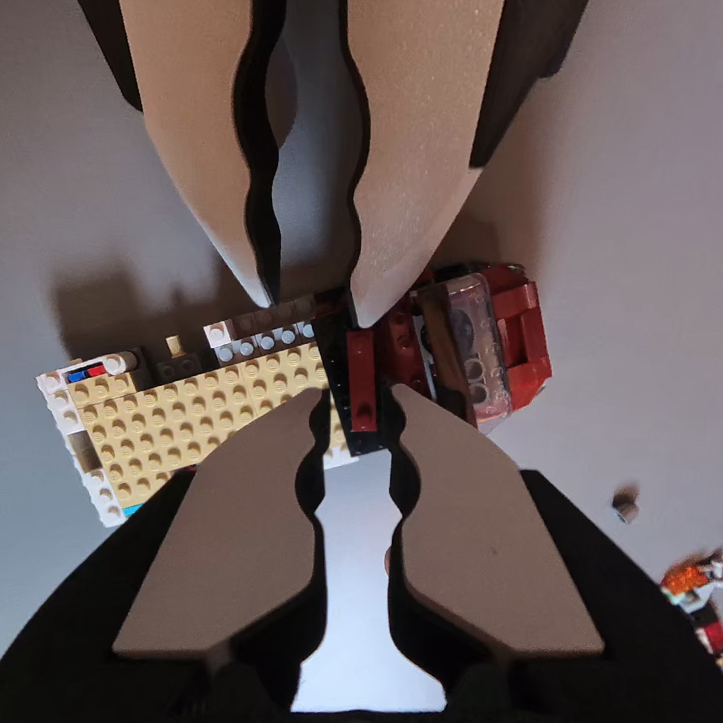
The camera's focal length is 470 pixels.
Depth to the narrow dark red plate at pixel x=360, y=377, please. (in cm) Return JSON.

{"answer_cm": 14.8}

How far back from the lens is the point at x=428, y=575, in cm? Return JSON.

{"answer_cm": 6.9}

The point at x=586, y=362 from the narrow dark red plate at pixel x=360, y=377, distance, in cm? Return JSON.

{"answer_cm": 10.2}

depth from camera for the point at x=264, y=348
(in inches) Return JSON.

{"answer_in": 6.9}

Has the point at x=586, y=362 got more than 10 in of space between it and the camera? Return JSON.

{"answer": false}

